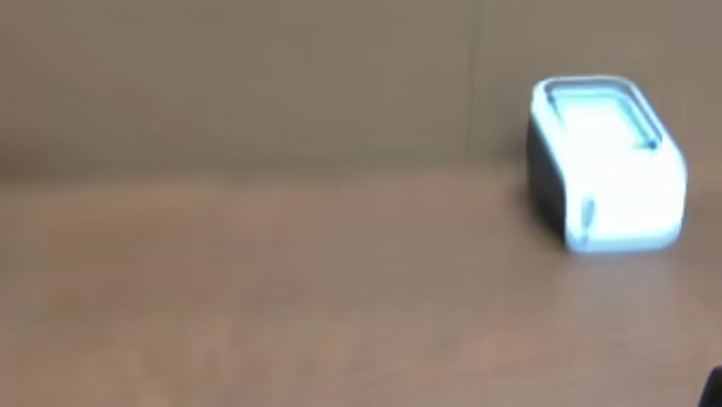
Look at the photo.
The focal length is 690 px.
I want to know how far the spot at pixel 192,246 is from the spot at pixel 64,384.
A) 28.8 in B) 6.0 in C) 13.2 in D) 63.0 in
B
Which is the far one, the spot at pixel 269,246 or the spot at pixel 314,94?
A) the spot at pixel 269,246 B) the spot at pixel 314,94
B
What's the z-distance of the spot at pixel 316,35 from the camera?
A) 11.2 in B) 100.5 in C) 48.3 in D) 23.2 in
D
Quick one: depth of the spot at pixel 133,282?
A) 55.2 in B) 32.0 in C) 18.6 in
C
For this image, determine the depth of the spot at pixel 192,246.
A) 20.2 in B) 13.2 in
A
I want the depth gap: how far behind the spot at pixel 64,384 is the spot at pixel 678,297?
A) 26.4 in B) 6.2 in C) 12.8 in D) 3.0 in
D
